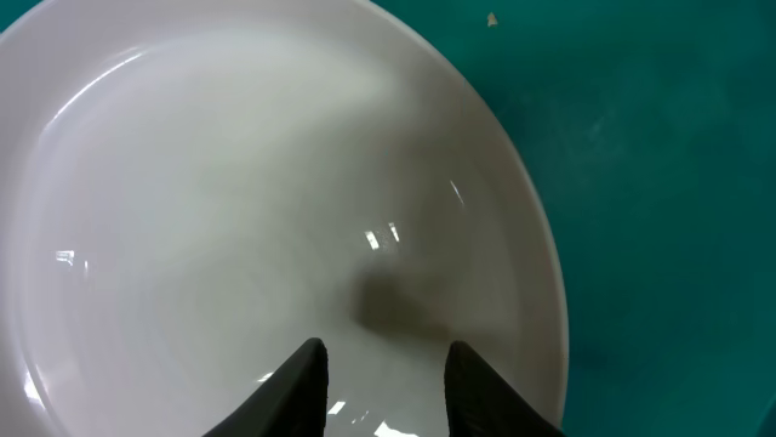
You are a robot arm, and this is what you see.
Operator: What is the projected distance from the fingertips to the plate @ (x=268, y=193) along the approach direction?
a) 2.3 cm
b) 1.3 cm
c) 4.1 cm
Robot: c) 4.1 cm
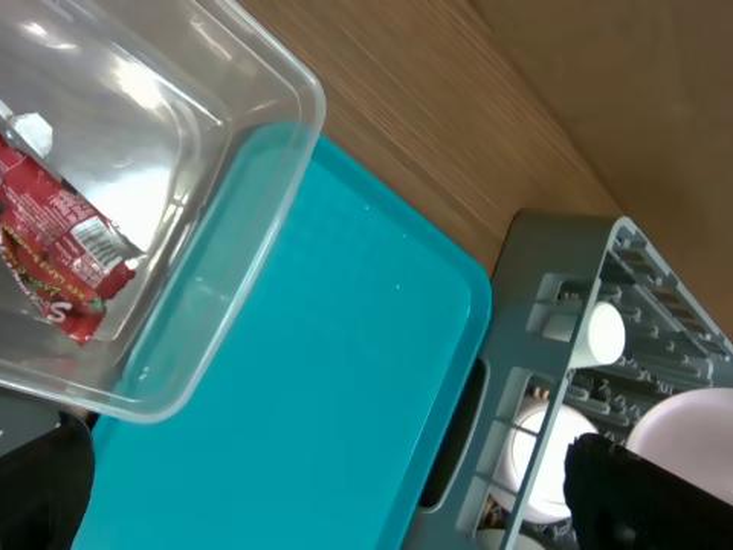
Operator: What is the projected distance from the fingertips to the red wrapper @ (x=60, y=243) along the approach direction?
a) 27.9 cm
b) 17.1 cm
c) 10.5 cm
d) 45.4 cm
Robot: b) 17.1 cm
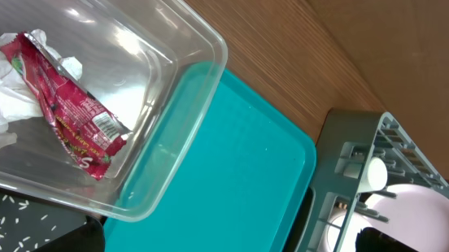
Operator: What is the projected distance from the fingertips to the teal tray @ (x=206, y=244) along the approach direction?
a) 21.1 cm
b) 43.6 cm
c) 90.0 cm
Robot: a) 21.1 cm
